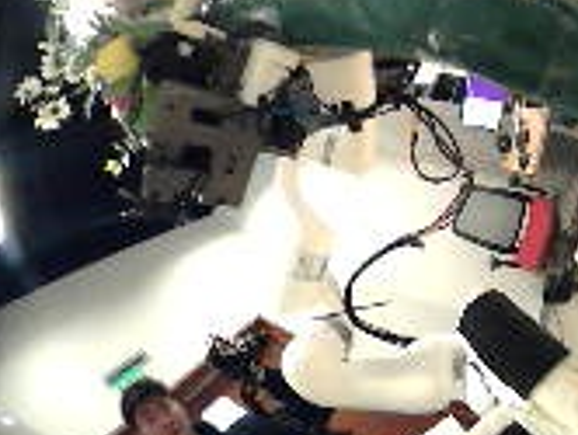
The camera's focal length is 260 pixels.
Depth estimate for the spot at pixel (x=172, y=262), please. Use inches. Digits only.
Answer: 106.7
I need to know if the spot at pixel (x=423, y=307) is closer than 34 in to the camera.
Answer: Nope.
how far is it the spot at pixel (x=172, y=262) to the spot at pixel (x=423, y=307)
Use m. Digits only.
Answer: 2.399
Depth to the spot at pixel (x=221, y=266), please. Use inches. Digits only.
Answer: 108.0
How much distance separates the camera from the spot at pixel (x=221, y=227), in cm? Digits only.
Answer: 345.2
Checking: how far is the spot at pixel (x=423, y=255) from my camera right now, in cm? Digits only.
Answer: 206.1
